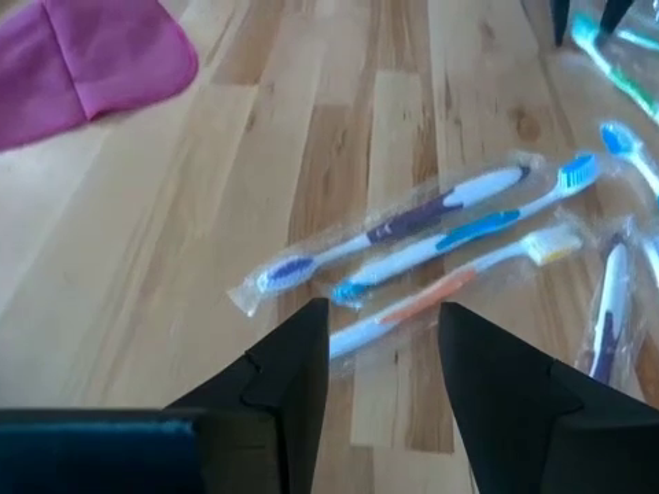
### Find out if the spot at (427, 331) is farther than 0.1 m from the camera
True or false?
True

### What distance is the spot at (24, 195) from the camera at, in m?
0.274 m

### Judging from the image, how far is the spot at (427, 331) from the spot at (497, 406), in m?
0.144 m

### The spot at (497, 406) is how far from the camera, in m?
0.073 m

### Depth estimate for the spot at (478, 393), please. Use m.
0.081 m

